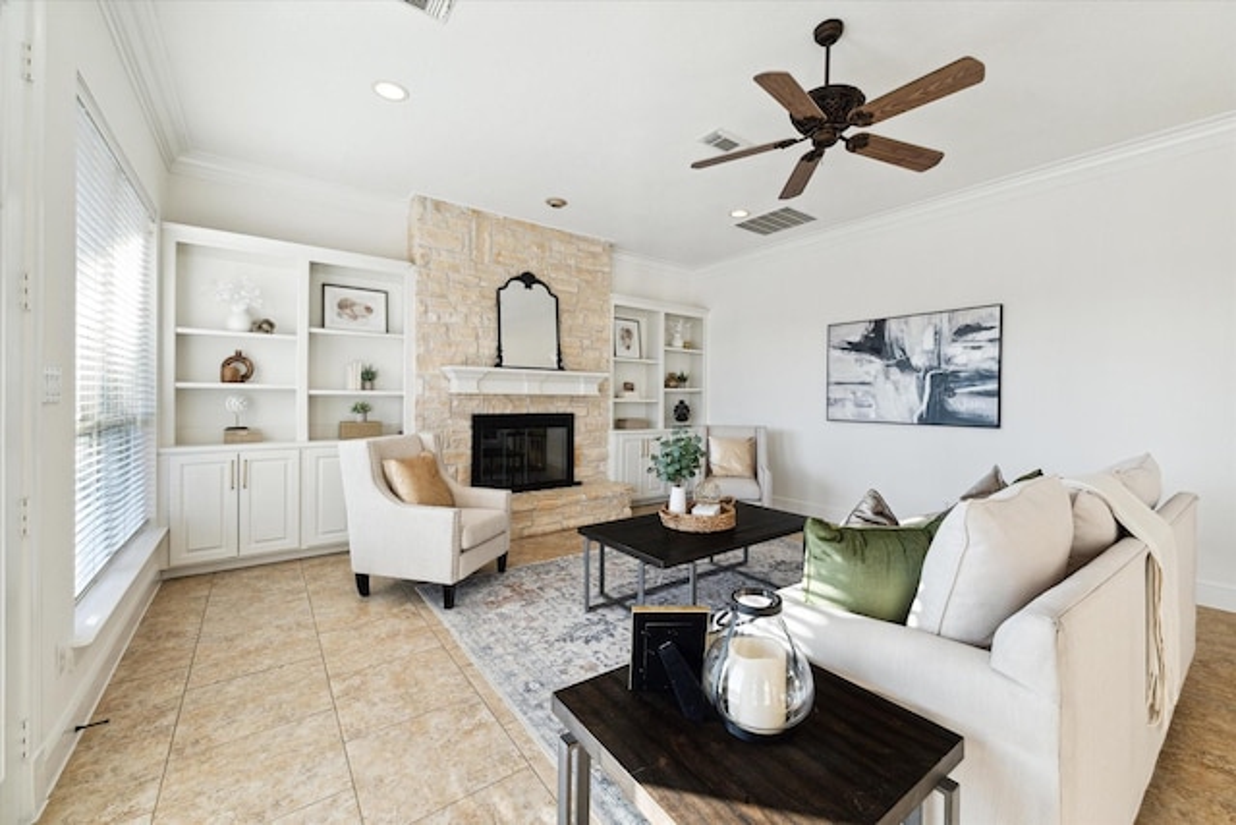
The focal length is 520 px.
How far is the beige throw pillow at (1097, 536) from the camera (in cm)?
145.2
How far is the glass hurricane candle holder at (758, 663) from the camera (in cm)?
102.6
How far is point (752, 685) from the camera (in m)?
1.00
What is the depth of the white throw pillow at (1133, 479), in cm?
194.2
